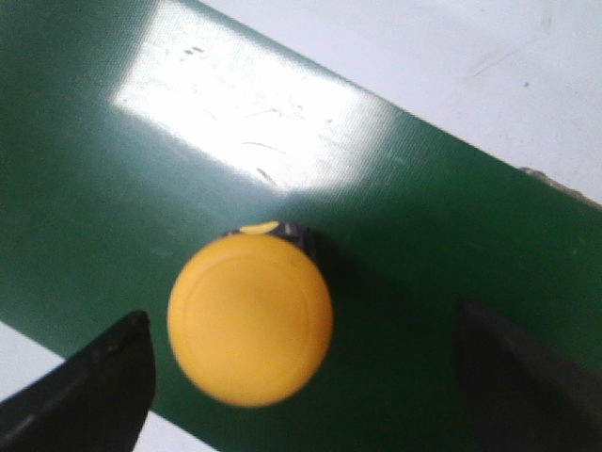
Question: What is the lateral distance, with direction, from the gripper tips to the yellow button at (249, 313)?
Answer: Left: 0.013 m

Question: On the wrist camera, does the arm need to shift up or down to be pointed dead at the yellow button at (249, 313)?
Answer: Up

